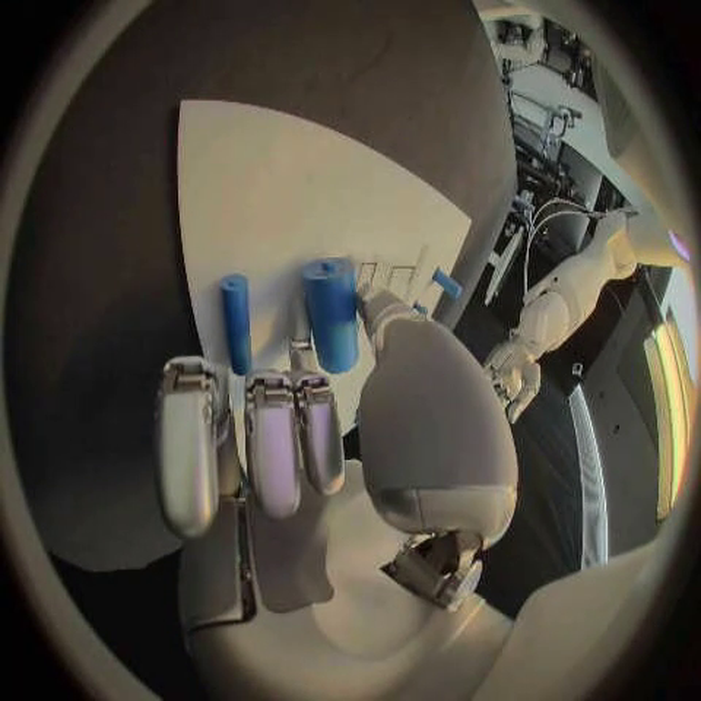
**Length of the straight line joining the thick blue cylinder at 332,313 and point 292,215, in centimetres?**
Best guess: 5.4 cm.

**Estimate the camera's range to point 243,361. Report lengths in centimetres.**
Roughly 10.4 cm.

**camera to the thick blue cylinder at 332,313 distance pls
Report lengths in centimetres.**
It's 12.5 cm away.

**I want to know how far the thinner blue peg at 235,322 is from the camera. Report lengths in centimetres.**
Roughly 9.1 cm from the viewpoint.

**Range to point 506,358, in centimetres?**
I'd say 31.0 cm.

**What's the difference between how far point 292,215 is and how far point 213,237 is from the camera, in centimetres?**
Looks like 2.3 cm.

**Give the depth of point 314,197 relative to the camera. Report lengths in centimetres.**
10.4 cm, roughly.

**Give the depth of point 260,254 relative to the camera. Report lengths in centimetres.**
The depth is 10.1 cm.

